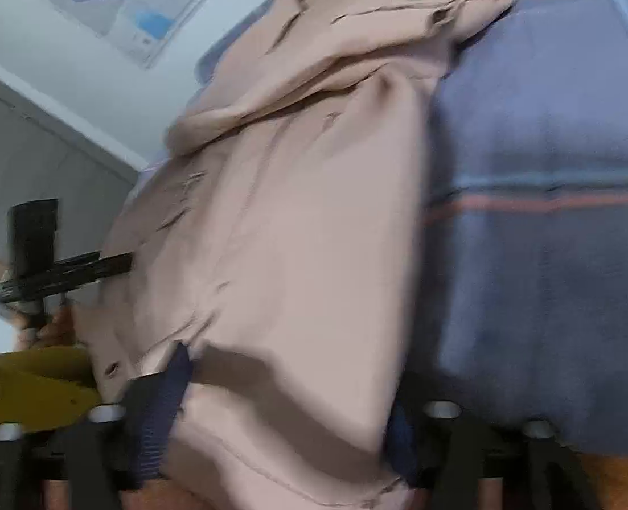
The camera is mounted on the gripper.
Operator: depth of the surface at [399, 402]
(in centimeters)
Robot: 8.6
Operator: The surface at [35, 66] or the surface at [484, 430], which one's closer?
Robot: surface at [484, 430]
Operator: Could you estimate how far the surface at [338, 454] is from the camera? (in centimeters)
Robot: 9.0
